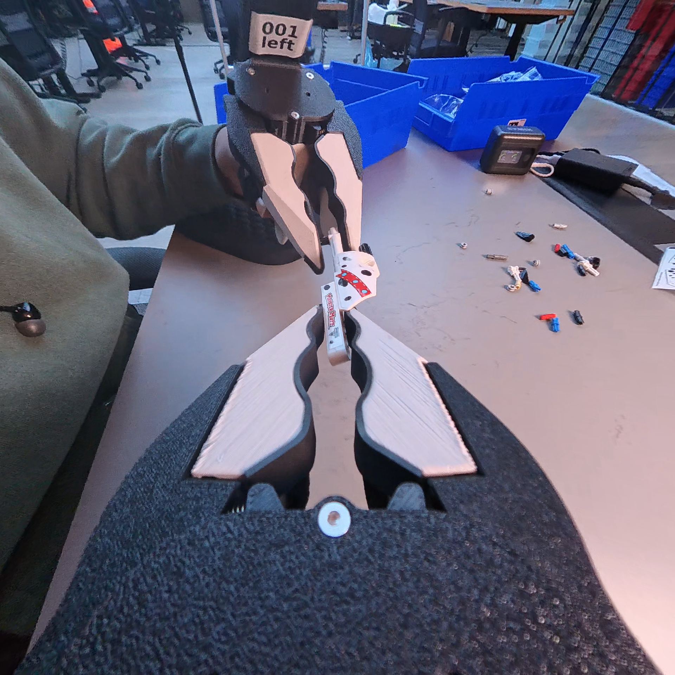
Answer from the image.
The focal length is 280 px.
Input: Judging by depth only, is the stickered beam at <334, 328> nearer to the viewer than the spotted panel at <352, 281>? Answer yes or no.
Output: Yes
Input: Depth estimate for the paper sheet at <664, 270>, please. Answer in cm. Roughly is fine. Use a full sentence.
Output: From the viewpoint of this photo, the paper sheet at <664, 270> is 33cm away.
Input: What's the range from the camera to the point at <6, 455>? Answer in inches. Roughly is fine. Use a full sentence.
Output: The distance from the camera to the point at <6, 455> is 6in.
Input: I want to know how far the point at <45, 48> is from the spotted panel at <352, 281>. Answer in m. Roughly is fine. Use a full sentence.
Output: The actual distance between the point at <45, 48> and the spotted panel at <352, 281> is close to 3.95m.
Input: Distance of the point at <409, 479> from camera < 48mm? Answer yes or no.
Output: No
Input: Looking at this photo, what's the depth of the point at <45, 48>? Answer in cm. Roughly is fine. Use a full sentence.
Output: The point at <45, 48> appears at a camera distance of 229cm.
